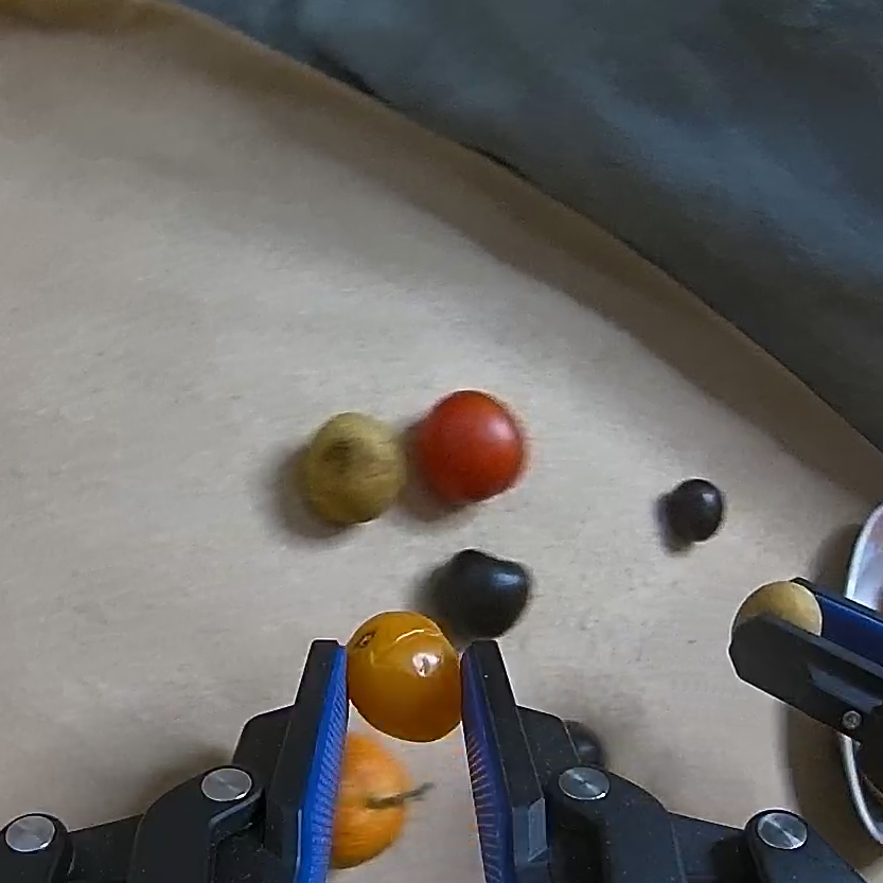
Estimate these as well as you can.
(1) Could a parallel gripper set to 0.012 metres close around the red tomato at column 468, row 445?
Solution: no
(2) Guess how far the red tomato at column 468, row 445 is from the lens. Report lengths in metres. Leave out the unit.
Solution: 0.172
